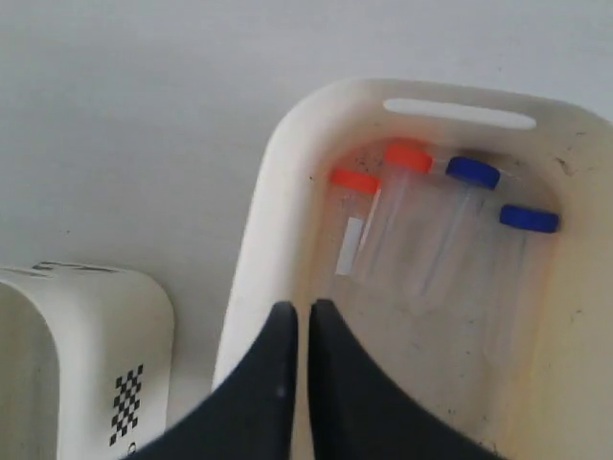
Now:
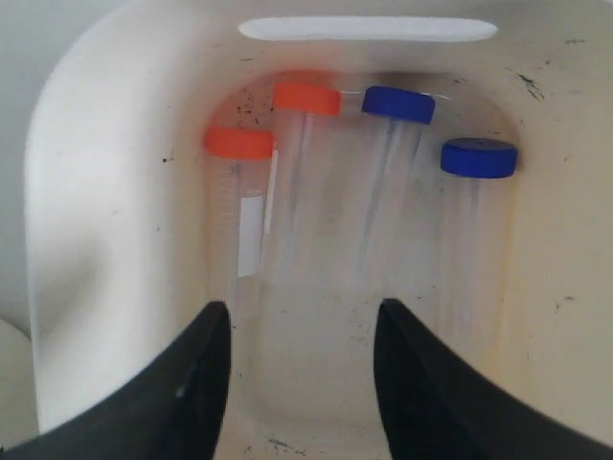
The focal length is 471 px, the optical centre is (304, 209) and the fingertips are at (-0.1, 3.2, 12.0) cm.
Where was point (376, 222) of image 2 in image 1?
[444, 256]
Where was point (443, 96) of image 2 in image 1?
[507, 171]
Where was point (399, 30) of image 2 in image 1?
[478, 113]
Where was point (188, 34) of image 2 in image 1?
[355, 101]
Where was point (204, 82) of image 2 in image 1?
[345, 134]
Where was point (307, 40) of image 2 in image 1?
[420, 114]
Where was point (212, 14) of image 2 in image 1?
[373, 91]
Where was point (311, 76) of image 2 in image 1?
[413, 143]
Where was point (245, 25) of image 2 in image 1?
[388, 100]
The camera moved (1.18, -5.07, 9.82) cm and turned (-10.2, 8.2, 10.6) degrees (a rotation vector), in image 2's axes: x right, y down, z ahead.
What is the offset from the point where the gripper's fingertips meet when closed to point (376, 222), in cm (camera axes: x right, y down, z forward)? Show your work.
Match in image 1: (444, 256)
Lens distortion: small
Without the rotation = (444, 256) rotated by (10.2, -8.2, -10.6) degrees = (372, 152)
Shift in y = 152 − 222 = -70 px
Pixels from centre = 152 − 209 = -57 px
Depth = (focal length × move down − pixels from centre × move ahead) / shift = (471 × (-5.07) − (-57) × 9.82) / (-70) = (-2387.97 − (-559.74)) / (-70) = -1828.23 / (-70) = 26.1 cm
Right of the camera = (x − centre x) × depth / focal length = (376 − 304) × 26.1 / 471 = 4.0 cm
Down from the camera = (y − centre y) × depth / focal length = (222 − 209) × 26.1 / 471 = 0.7 cm
Offset = (right, down, depth) − fingertips = (4.0, 0.7, 26.1) − (-0.1, 3.2, 12.0) = (4.1, -2.5, 14.1) cm
Between the fingers? no
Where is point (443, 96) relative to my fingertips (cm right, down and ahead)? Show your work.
Match in image 1: (507, 171)
Lens distortion: small
Without the rotation = (507, 171) rotated by (10.2, -8.2, -10.6) degrees = (419, 58)
Shift in y = 58 − 96 = -38 px
Pixels from centre = 58 − 209 = -151 px
Depth = (focal length × move down − pixels from centre × move ahead) / shift = (471 × (-5.07) − (-151) × 9.82) / (-38) = (-2387.97 − (-1482.82)) / (-38) = -905.15 / (-38) = 23.8 cm
Right of the camera = (x − centre x) × depth / focal length = (443 − 304) × 23.8 / 471 = 7.0 cm
Down from the camera = (y − centre y) × depth / focal length = (96 − 209) × 23.8 / 471 = -5.7 cm
Offset = (right, down, depth) − fingertips = (7.0, -5.7, 23.8) − (-0.1, 3.2, 12.0) = (7.1, -8.9, 11.8) cm
Between the fingers? no
